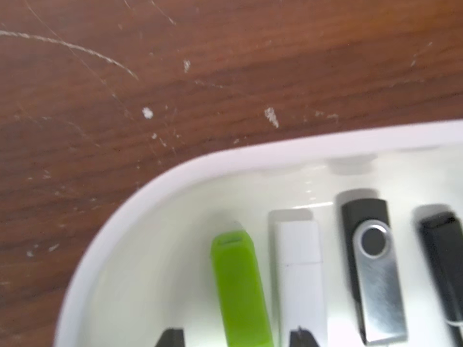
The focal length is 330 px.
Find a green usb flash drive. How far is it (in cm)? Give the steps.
Position in the image: (243, 307)
Edges: (222, 315), (265, 306)
Size in pixels = √((265 − 222)² + (315 − 306)²) = 44 px
Physical size ≈ 1.7 cm
Distance from the camera = focal length × physical size / size in pixels = 330 × 1.7 / 44 = 12.8 cm
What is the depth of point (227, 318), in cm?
12.6
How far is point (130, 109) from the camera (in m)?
0.145
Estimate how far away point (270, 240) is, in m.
0.137
